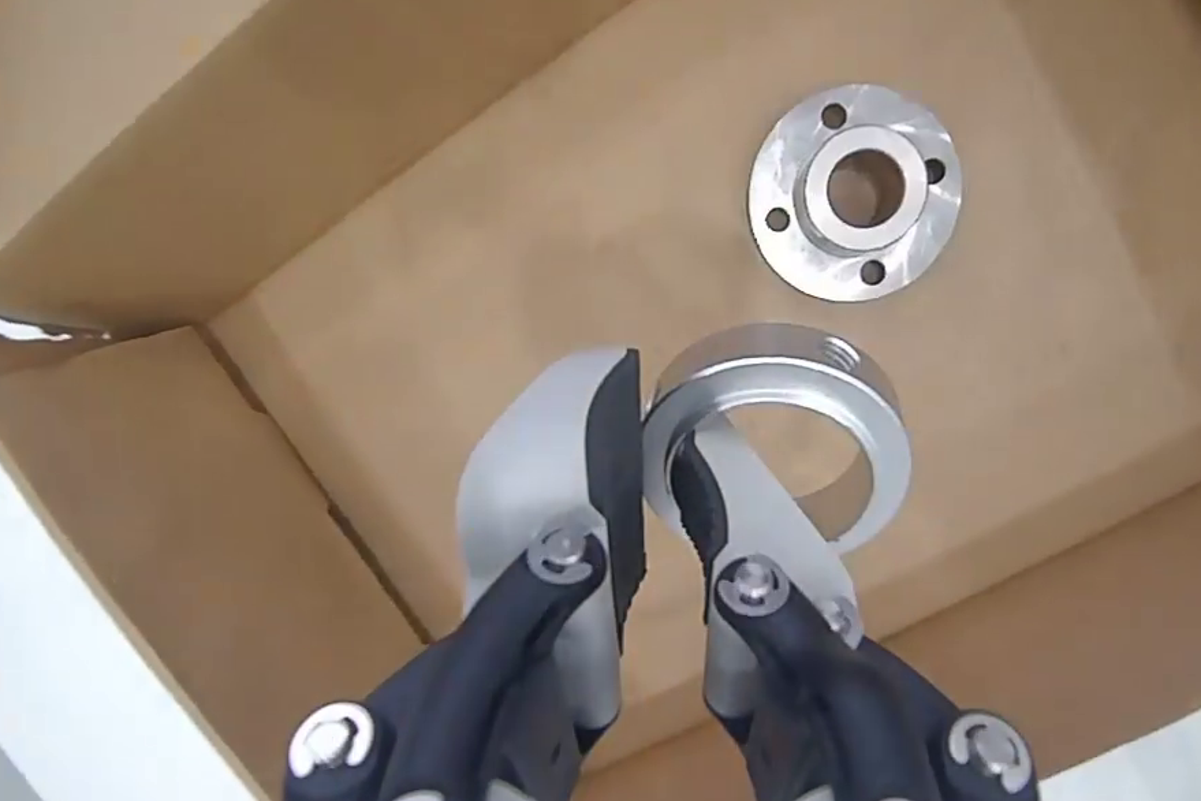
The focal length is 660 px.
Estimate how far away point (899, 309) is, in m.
0.186
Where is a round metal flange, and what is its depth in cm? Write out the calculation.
Location: (795, 168)
Edges: (818, 297), (891, 91)
Apparent size = √((891 − 818)² + (297 − 91)²) = 219 px
Physical size ≈ 5.6 cm
Distance from the camera = focal length × physical size / apparent size = 660 × 5.6 / 219 = 16.9 cm
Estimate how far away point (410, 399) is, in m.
0.207
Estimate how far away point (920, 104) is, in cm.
17.2
